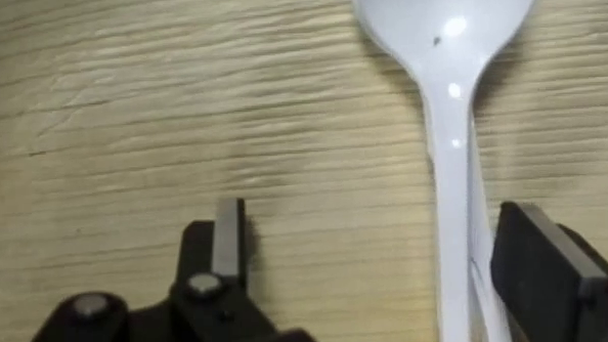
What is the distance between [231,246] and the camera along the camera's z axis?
13.9cm

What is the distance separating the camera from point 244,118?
16.5 centimetres

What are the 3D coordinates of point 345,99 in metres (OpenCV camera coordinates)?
(0.009, -0.017, 0.167)

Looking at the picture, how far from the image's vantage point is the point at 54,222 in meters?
0.162

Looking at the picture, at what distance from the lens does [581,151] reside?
17.1 cm

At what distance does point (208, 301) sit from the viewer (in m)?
0.117

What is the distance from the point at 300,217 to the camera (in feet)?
0.560

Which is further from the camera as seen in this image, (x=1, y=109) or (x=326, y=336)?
(x=326, y=336)

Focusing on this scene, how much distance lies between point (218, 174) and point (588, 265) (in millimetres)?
81

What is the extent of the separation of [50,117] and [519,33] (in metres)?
0.109

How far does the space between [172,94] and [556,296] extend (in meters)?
0.092

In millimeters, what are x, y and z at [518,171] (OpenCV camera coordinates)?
(50, 0, 171)

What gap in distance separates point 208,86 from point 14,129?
0.046 m

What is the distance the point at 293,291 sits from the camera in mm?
173

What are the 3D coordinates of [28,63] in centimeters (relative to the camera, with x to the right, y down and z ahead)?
(-6.2, -2.4, 15.3)

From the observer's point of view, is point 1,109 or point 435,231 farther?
point 435,231

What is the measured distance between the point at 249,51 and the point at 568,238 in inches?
3.10

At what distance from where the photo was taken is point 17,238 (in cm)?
16.1

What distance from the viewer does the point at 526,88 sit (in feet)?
0.551

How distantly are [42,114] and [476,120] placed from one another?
0.332ft
